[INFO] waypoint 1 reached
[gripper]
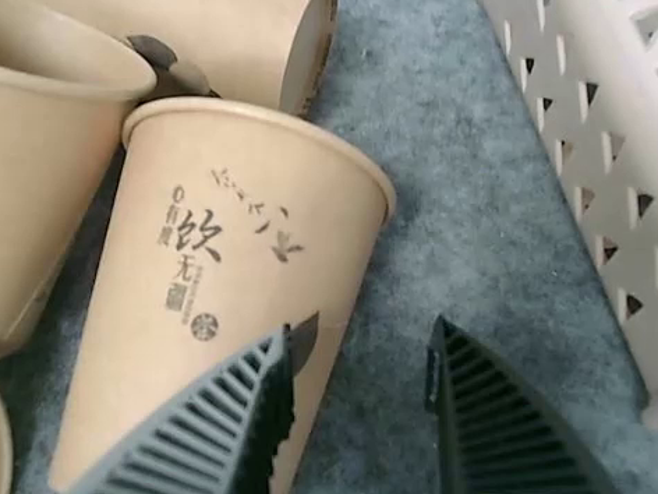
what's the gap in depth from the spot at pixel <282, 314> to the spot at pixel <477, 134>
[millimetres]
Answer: 64
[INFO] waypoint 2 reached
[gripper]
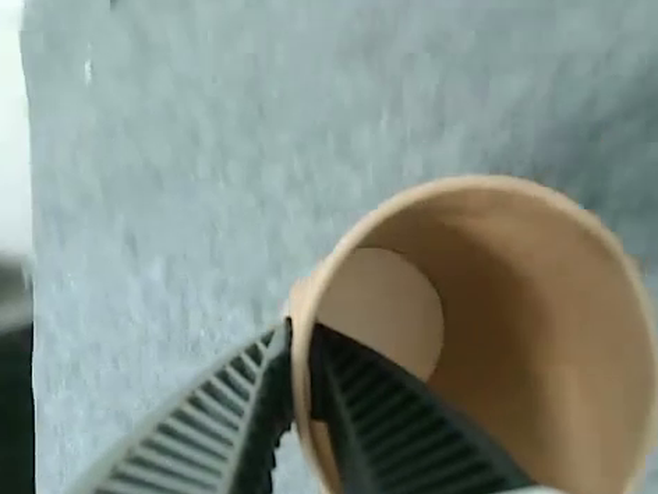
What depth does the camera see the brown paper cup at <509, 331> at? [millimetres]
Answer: 171
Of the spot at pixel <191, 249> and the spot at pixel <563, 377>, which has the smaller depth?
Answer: spot at pixel <563, 377>
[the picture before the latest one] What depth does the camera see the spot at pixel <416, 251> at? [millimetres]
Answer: 180
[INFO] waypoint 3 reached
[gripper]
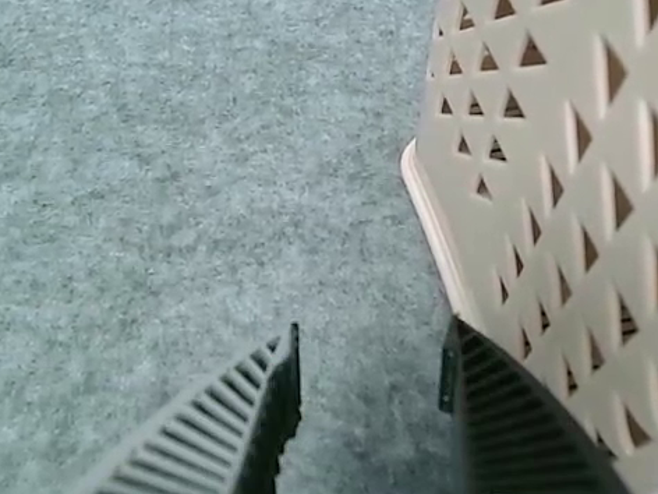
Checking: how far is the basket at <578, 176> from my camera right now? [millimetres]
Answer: 111
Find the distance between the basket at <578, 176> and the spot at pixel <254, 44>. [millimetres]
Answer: 149
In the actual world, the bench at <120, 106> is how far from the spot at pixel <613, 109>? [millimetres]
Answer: 161
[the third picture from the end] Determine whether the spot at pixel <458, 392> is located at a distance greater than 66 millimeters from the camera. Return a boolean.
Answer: true
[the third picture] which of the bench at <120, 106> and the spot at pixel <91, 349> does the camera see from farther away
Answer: bench at <120, 106>
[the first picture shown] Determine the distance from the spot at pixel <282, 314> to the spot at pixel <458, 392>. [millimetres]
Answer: 42
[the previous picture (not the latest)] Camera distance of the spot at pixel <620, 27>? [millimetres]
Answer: 241
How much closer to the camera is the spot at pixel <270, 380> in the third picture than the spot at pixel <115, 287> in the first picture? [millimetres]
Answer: 27
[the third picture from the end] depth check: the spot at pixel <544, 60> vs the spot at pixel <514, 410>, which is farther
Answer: spot at pixel <544, 60>
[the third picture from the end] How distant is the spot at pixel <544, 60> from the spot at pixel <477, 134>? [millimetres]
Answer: 32
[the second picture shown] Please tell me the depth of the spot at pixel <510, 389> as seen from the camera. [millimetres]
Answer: 169
